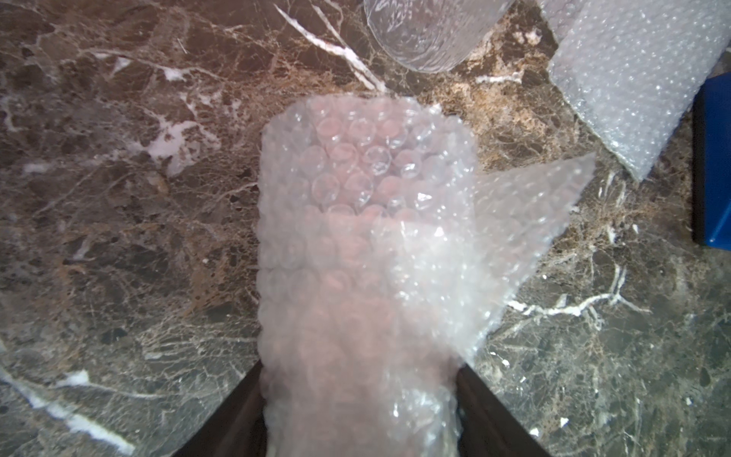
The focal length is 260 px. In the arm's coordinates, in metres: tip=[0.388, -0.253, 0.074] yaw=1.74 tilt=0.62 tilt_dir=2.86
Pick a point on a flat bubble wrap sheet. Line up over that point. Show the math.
Flat bubble wrap sheet: at (632, 79)
Spot straight below the gripper: (359, 366)
Error right in the picture ≈ 0.250 m
Error up in the picture ≈ 0.169 m
Picture right, in the arm's axes = (cos(yaw), sin(yaw)) = (cos(1.74), sin(1.74)) = (-0.168, 0.986)
Picture up, in the arm's axes = (-sin(yaw), cos(yaw)) = (-0.986, -0.168)
Move = error right · picture right + error up · picture up = 0.250 · (-0.168, 0.986) + 0.169 · (-0.986, -0.168) = (-0.209, 0.218) m
Target = tip + move = (0.388, -0.253) + (-0.209, 0.218) = (0.179, -0.035) m
Distance to move = √((-0.209)² + 0.218²) = 0.302 m
Lined up before moving (within 0.02 m)? 0.302 ≥ 0.02, so no
